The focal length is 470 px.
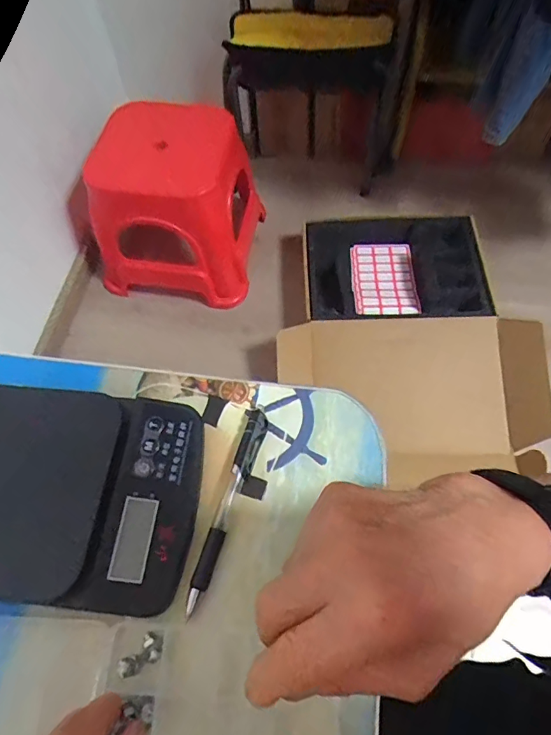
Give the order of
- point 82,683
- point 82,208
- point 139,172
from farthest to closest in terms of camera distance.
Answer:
point 82,208, point 139,172, point 82,683

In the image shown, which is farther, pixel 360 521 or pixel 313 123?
pixel 313 123

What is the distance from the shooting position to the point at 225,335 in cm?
101.0

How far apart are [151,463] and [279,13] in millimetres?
1038

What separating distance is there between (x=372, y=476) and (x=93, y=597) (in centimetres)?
18.8

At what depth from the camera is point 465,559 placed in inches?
7.88

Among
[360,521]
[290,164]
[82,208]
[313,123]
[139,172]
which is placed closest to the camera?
[360,521]

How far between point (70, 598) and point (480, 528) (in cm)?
22.6

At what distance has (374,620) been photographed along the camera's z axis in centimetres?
17.1

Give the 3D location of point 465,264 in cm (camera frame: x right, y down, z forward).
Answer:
(38.2, -20.7, 95.3)

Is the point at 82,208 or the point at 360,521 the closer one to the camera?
the point at 360,521

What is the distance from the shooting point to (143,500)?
0.993 feet

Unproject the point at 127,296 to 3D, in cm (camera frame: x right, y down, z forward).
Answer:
(-32.3, -15.5, 103.4)

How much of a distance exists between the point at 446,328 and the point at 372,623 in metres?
0.779

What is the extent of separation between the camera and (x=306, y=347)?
2.861ft

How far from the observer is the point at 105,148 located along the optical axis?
83.6cm

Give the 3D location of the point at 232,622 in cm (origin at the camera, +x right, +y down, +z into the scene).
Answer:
(-2.6, 15.3, 28.5)

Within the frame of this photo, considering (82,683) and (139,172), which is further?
(139,172)

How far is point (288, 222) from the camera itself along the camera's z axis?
4.669 feet

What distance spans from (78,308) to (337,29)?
0.825 m

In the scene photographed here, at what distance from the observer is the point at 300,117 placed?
42.99 inches

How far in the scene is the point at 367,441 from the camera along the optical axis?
33.3 cm

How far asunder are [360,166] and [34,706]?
4.254 ft
